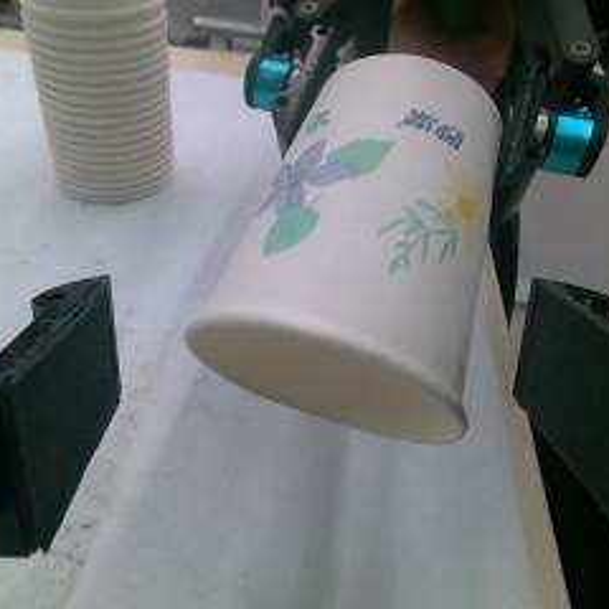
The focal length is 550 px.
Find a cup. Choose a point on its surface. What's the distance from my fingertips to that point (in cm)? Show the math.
Where the fingertips would meet: pixel (316, 340), depth ~ 11.4 cm
Cup: pixel (333, 323), depth ~ 10.2 cm
Ahead = object depth - fingertip depth = 10.2 - 11.4 = -1.2 cm
Right of the fingertips ~ 0.2 cm
Down from the fingertips ~ -0.4 cm
Total distance = sqrt(ahead**2 + right**2 + down**2) = sqrt((-1.2)**2 + 0.2**2 + (-0.4)**2) = 1.3 cm
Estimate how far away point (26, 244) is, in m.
0.288
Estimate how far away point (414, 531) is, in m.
0.184
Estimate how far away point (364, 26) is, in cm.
16.7
